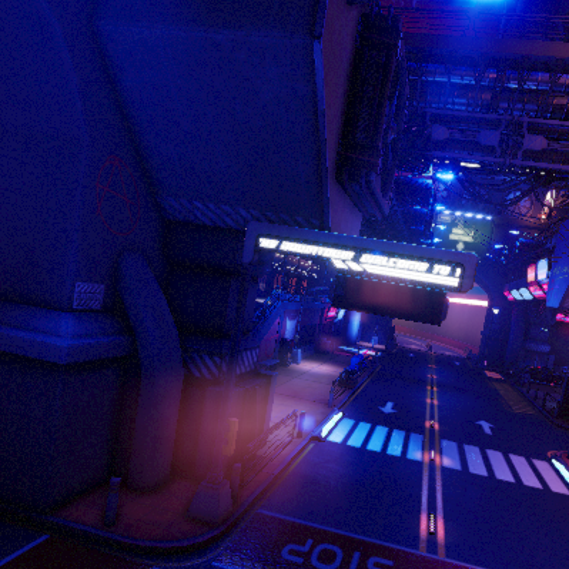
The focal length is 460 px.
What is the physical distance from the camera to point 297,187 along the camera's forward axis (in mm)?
11651

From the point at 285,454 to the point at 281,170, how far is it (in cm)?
975

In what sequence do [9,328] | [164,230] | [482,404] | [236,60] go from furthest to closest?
[482,404]
[164,230]
[9,328]
[236,60]

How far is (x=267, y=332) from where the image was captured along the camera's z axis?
29.9 meters

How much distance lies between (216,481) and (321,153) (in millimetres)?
8186

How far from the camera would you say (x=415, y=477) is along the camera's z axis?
50.7 feet

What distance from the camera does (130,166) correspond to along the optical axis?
12.5 metres

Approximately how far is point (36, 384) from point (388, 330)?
51.9 metres

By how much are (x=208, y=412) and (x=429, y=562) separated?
6.99 m

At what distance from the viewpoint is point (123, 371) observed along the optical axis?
12.5 meters

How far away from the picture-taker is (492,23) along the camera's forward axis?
6559cm

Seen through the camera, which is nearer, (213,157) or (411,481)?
(213,157)

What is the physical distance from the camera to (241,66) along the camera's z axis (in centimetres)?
1017

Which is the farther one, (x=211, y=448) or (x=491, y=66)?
(x=491, y=66)

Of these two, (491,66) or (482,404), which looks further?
(482,404)

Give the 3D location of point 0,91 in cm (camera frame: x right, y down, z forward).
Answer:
(-608, -411, 1143)

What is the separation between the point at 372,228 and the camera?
115 feet

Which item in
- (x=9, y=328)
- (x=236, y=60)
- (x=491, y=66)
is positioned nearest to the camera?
(x=236, y=60)

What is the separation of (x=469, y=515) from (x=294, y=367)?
20.9 meters

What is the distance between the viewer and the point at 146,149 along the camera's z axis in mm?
12573

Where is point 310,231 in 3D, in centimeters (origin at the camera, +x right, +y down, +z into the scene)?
(65, -116, 1063)

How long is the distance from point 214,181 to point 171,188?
1.41 metres

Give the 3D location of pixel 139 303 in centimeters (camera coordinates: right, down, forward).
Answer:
(-360, 55, 1223)
